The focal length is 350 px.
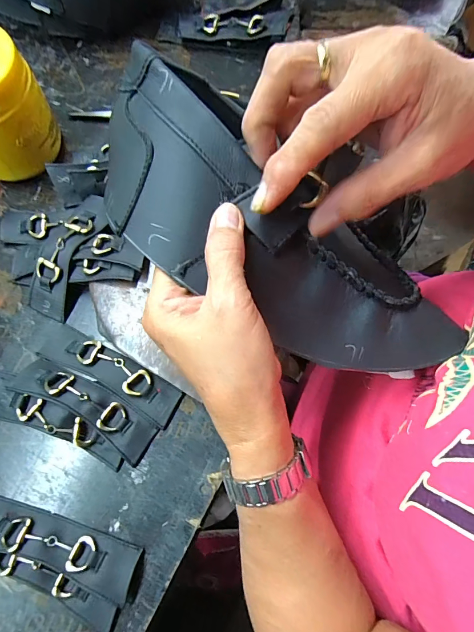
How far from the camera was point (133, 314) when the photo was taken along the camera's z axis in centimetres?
31.2

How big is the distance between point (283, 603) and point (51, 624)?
18.9 centimetres

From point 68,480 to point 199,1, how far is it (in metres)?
0.551

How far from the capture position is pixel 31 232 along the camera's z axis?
14.14 inches

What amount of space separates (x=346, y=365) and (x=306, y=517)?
0.094 m

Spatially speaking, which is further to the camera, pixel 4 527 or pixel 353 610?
pixel 4 527

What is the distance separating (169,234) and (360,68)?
0.381ft

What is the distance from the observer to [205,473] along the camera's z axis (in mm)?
276

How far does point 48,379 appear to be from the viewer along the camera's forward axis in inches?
11.33

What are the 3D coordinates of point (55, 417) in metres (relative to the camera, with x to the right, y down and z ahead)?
(-0.152, 0.087, 0.276)

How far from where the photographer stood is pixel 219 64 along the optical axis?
1.494 feet

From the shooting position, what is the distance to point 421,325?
0.753 feet

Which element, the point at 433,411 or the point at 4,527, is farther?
the point at 4,527

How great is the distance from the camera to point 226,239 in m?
0.188

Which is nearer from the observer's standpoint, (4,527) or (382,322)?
(382,322)

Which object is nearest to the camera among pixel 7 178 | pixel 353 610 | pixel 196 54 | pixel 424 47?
pixel 424 47

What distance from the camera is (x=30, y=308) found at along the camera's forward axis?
33.3cm

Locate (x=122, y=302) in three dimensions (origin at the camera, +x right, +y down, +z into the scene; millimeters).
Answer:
(-104, -8, 316)

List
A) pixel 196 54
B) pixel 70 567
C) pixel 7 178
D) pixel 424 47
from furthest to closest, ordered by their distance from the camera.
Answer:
pixel 196 54, pixel 7 178, pixel 70 567, pixel 424 47

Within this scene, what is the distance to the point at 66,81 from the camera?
444 mm

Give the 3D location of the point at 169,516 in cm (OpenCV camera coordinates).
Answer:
(-5.5, 16.6, 26.2)

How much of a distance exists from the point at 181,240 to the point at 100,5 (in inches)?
15.76

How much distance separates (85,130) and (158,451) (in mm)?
360
